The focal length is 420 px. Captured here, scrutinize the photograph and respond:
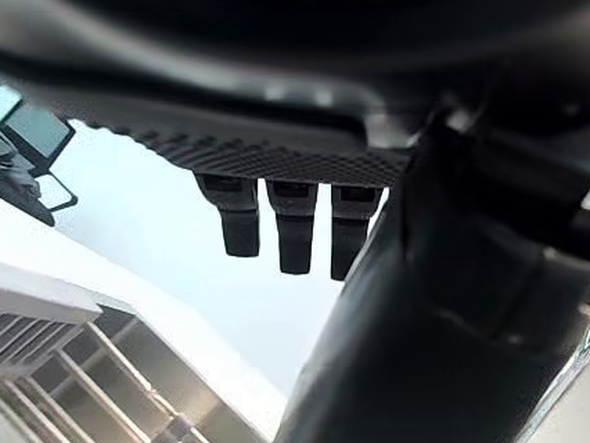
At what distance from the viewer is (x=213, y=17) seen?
0.157ft

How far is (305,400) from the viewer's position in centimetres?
7.3

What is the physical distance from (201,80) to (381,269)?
0.033m

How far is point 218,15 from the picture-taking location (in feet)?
0.156

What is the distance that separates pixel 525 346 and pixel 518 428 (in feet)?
0.053

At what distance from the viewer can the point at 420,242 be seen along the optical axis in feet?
0.178

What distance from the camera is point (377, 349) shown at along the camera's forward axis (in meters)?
0.059

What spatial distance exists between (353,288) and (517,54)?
3.8 cm

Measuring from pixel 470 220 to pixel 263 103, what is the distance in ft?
0.095

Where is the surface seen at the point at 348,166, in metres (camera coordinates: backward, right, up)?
(-0.084, 0.011, 0.011)

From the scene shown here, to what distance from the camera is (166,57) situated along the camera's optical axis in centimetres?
5.1

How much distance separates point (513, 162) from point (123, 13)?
0.046 meters

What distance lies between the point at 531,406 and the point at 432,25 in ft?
0.169

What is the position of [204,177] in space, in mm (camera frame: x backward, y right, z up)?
(-126, -25, 12)

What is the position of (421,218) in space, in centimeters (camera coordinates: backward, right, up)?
(-5.5, 1.7, 0.1)

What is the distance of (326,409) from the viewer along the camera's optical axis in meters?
0.066

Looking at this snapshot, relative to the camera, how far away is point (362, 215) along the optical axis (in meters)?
0.133

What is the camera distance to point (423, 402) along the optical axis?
0.057 m
